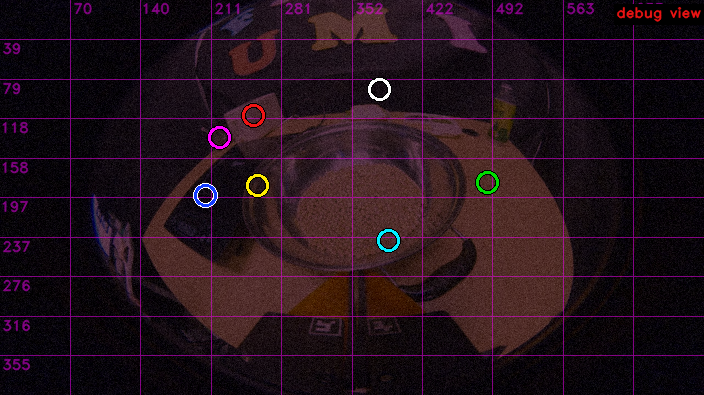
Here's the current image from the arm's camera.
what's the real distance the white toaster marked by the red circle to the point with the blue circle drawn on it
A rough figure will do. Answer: About 0.36 metres apart.
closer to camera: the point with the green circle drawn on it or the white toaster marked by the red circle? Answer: The point with the green circle drawn on it.
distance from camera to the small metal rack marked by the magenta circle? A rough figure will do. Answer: 0.52 metres, roughly.
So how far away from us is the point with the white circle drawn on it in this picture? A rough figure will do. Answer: Somewhere near 0.58 metres.
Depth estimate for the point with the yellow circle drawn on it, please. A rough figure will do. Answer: Its depth is about 0.21 metres.
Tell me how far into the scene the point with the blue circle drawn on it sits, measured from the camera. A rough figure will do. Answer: Maybe 0.26 metres.
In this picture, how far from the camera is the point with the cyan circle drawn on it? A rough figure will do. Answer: 0.19 metres, roughly.
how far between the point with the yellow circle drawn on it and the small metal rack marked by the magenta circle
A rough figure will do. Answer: approx 0.59 metres
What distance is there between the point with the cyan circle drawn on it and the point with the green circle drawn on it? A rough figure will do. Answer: My estimate is 0.23 metres.
